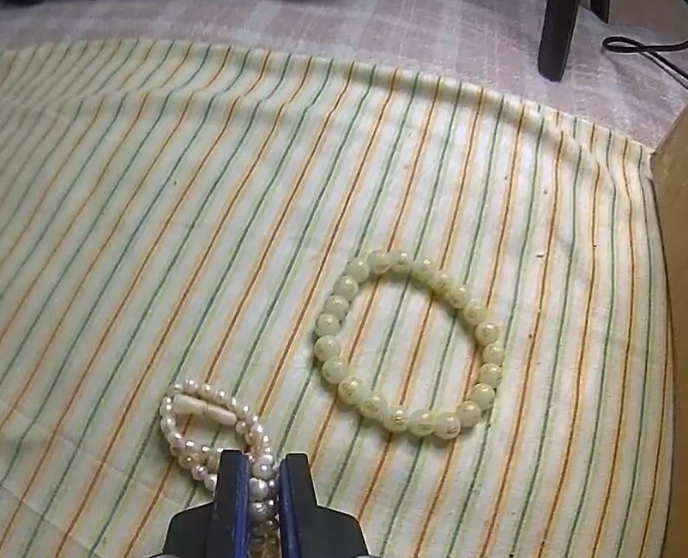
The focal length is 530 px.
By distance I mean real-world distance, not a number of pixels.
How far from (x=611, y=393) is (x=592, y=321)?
26mm

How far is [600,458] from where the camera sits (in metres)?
0.15

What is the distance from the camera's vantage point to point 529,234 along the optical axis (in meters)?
0.19

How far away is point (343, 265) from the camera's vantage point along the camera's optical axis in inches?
6.81

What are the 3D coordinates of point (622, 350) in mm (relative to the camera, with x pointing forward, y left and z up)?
(166, -99, -22)

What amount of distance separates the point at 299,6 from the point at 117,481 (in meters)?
0.25

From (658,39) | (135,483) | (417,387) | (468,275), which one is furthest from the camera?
(658,39)

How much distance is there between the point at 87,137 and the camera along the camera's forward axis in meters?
0.20

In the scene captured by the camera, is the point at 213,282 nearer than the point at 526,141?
Yes

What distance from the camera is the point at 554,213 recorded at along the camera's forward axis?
0.19 m

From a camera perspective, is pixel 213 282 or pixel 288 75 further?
pixel 288 75

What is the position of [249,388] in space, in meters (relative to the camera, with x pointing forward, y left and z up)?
(0.149, 0.027, -0.032)

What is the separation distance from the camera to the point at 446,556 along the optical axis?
0.423ft

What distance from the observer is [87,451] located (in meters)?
0.13

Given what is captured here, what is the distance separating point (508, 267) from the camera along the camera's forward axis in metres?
0.18

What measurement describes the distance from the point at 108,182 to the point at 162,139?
28mm

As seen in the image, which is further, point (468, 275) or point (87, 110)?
point (87, 110)

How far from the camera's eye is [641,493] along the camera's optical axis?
0.462 ft

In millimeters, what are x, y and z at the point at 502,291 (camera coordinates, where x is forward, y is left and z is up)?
(174, -54, -3)

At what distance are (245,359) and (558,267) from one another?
0.375ft

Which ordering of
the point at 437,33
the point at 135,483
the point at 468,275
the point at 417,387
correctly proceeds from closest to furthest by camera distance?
1. the point at 135,483
2. the point at 417,387
3. the point at 468,275
4. the point at 437,33

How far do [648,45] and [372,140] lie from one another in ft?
0.74
